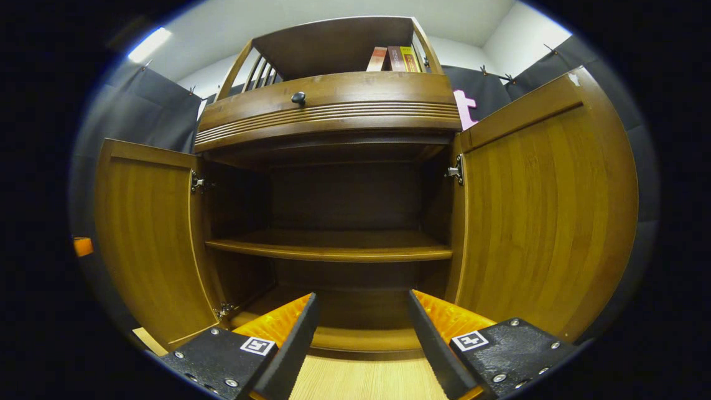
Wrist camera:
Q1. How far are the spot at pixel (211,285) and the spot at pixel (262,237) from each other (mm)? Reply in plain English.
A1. The estimated distance from the spot at pixel (262,237) to the spot at pixel (211,285) is 225 millimeters.

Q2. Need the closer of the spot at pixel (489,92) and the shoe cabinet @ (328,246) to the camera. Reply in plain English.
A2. Of the spot at pixel (489,92) and the shoe cabinet @ (328,246), the one in front from the camera's view is the shoe cabinet @ (328,246).

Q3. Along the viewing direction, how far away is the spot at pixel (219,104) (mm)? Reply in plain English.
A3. Seen from the camera, the spot at pixel (219,104) lies at a depth of 363 millimeters.

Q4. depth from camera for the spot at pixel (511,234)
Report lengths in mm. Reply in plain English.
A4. The spot at pixel (511,234) is at a depth of 173 millimeters.

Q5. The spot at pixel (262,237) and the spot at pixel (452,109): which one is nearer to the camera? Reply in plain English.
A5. In this photo, of the spot at pixel (262,237) and the spot at pixel (452,109), the one closer to the camera is the spot at pixel (452,109).

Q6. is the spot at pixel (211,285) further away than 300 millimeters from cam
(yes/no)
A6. Yes

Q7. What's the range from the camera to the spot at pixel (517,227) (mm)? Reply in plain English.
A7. The distance between the lens and the spot at pixel (517,227) is 163 millimeters.

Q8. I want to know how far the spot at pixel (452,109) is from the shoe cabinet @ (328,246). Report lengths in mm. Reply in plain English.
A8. The real-world distance between the spot at pixel (452,109) and the shoe cabinet @ (328,246) is approximately 405 millimeters.

